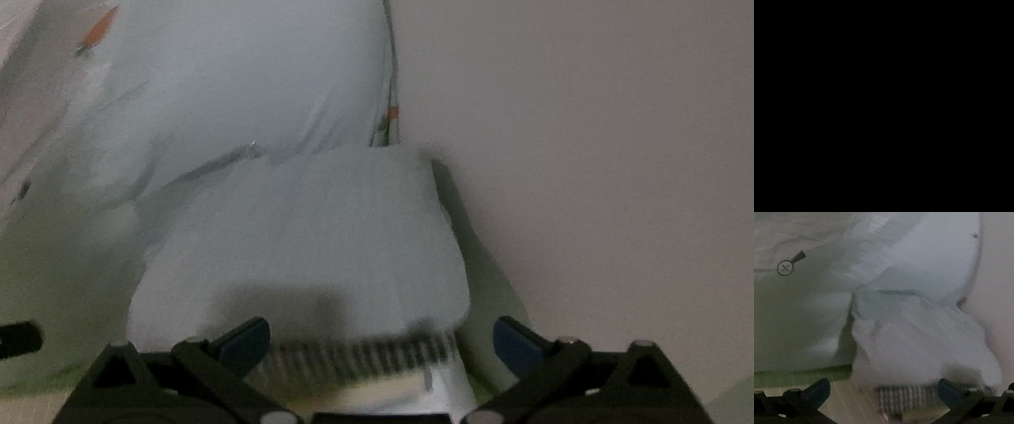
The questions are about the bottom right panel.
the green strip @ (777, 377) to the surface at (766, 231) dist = 14.7 in
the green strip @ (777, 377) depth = 15.4 in
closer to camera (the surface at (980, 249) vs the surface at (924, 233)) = the surface at (924, 233)
